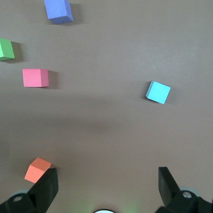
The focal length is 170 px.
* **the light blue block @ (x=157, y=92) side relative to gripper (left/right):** Right
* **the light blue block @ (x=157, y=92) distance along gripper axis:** 0.404 m
